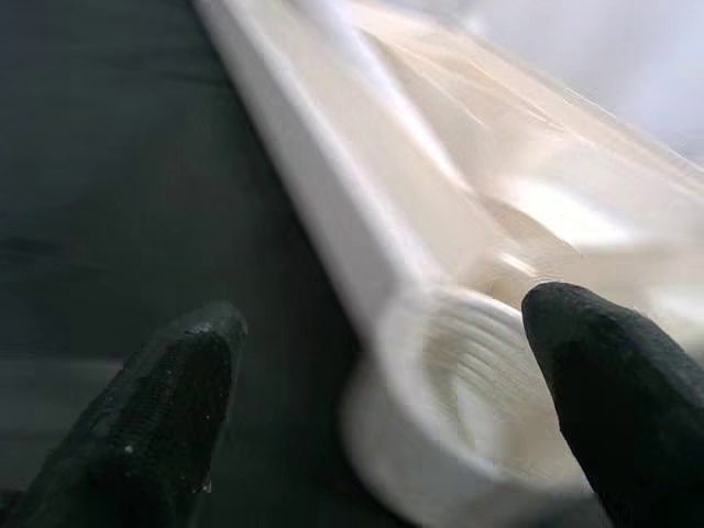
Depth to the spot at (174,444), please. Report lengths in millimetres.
65 mm
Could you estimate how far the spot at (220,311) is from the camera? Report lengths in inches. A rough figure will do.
4 in
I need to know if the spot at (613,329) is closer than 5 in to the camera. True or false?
true
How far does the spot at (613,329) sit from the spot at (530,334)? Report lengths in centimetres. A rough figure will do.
2 cm
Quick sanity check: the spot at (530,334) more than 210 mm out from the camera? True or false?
false
